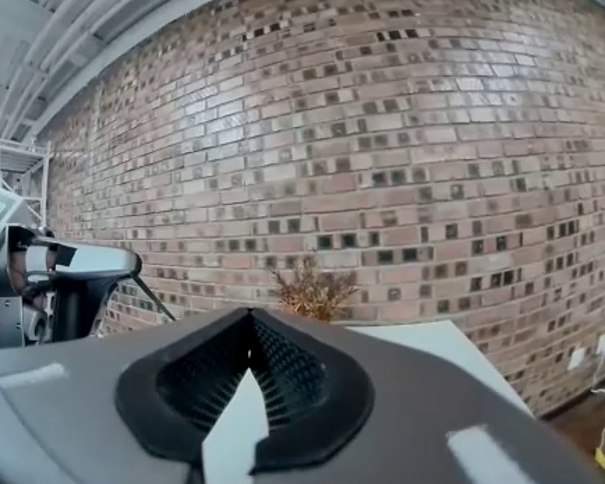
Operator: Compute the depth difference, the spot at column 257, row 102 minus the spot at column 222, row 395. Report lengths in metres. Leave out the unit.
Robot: 0.582
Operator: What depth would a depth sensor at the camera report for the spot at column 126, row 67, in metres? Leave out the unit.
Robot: 0.741
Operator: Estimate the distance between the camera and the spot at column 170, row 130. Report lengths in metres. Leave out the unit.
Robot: 0.739
